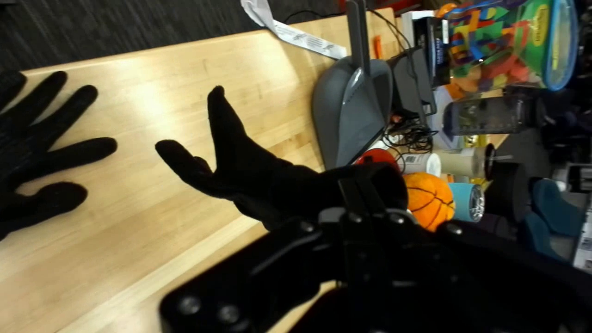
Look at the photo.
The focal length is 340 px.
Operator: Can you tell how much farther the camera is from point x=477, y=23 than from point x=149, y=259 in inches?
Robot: 15.1 inches, approximately.
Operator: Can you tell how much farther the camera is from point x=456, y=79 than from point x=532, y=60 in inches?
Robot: 5.0 inches, approximately.
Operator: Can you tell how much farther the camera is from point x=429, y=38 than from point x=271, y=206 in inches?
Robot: 23.7 inches, approximately.
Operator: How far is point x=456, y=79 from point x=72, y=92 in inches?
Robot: 34.4 inches or so.
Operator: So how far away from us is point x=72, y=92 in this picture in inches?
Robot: Point x=72, y=92 sits about 14.1 inches away.
